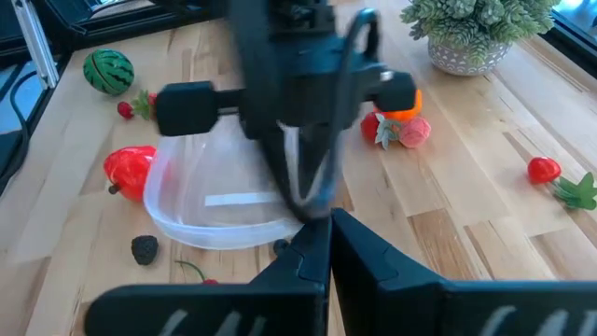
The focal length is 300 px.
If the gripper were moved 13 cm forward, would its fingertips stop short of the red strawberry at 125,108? yes
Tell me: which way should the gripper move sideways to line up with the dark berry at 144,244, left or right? left
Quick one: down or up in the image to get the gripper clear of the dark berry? up
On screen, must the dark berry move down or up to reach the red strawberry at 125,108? up
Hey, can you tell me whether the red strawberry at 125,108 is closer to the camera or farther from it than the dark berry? farther
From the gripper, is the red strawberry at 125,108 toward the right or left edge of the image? left
